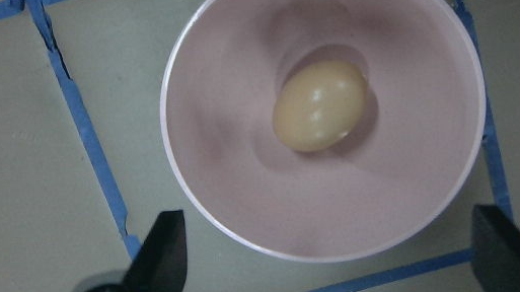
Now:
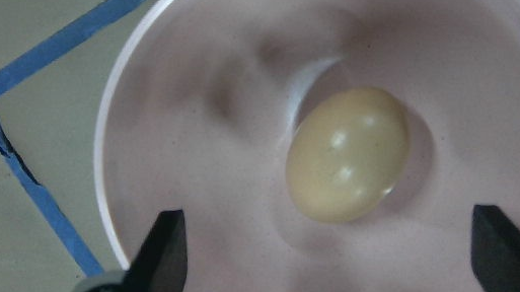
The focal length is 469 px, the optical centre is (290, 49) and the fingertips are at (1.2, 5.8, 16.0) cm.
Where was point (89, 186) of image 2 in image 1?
[112, 90]
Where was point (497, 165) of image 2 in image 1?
[418, 136]
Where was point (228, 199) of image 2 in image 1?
[227, 121]
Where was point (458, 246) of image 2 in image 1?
[380, 186]
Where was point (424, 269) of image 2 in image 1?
[353, 197]
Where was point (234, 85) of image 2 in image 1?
[251, 39]
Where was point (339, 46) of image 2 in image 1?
[331, 30]
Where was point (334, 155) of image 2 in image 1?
[311, 102]
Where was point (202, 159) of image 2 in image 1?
[216, 87]
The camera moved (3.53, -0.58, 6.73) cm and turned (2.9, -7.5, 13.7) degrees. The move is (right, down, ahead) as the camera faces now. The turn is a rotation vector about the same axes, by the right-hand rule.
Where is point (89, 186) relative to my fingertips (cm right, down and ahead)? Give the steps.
Match in image 1: (112, 90)
Lens distortion: small
Without the rotation = (112, 90) rotated by (-2.9, 7.5, -13.7) degrees = (195, 145)
Shift in x = 195 − 89 = 106 px
Pixels from centre = 195 − 290 = -95 px
Depth = (focal length × move right − pixels from centre × move ahead) / shift = (469 × 3.53 − (-95) × 6.73) / 106 = (1655.57 − (-639.35)) / 106 = 2294.92 / 106 = 21.7 cm
Right of the camera = (x − centre x) × depth / focal length = (89 − 290) × 21.7 / 469 = -9.3 cm
Down from the camera = (y − centre y) × depth / focal length = (186 − 49) × 21.7 / 469 = 6.3 cm
Offset = (right, down, depth) − fingertips = (-9.3, 6.3, 21.7) − (1.2, 5.8, 16.0) = (-10.5, 0.5, 5.7) cm
Would closing now pinch that exact spot? no
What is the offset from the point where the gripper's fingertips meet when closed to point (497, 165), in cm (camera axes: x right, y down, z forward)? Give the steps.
Match in image 1: (418, 136)
Lens distortion: small
Without the rotation = (418, 136) rotated by (-2.9, 7.5, -13.7) degrees = (509, 123)
Shift in y = 123 − 165 = -42 px
Pixels from centre = 123 − 49 = 74 px
Depth = (focal length × move down − pixels from centre × move ahead) / shift = (469 × (-0.58) − 74 × 6.73) / (-42) = (-272.02 − 498.02) / (-42) = -770.04 / (-42) = 18.3 cm
Right of the camera = (x − centre x) × depth / focal length = (497 − 290) × 18.3 / 469 = 8.1 cm
Down from the camera = (y − centre y) × depth / focal length = (165 − 49) × 18.3 / 469 = 4.5 cm
Offset = (right, down, depth) − fingertips = (8.1, 4.5, 18.3) − (1.2, 5.8, 16.0) = (6.9, -1.3, 2.3) cm
Would closing now pinch that exact spot? no
